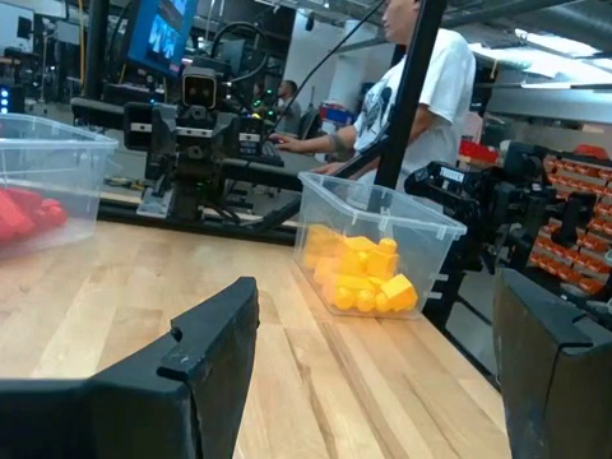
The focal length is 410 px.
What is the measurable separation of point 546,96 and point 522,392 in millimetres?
6251

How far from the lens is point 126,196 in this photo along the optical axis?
781 millimetres

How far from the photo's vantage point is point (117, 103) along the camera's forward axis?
1.15 meters

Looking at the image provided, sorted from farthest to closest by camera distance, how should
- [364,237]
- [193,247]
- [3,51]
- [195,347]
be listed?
[3,51] > [193,247] > [364,237] > [195,347]

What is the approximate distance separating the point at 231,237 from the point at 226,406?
68.6cm

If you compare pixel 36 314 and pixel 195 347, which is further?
pixel 36 314

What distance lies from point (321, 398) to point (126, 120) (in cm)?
44.0

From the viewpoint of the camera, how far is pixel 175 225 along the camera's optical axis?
715 mm

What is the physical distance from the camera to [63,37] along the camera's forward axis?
4.41m

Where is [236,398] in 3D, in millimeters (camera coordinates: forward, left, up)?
(76, 13, -32)

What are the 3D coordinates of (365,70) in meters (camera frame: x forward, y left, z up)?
(5.032, -0.720, 1.925)

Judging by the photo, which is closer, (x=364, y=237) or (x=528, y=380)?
(x=528, y=380)

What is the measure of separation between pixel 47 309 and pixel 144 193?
1.380 ft

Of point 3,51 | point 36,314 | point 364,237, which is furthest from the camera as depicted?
point 3,51

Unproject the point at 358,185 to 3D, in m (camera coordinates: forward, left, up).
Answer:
(0.747, -0.095, 0.079)

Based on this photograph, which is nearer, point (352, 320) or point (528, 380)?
point (528, 380)

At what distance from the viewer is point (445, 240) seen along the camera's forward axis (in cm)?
56.5

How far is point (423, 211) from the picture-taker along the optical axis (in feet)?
2.10

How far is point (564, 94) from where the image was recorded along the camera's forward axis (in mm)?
5191

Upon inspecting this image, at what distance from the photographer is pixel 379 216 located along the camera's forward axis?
52.2 centimetres

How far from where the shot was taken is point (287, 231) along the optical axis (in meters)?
0.81

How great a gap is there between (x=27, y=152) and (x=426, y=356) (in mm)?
530

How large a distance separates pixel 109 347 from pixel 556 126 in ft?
19.55
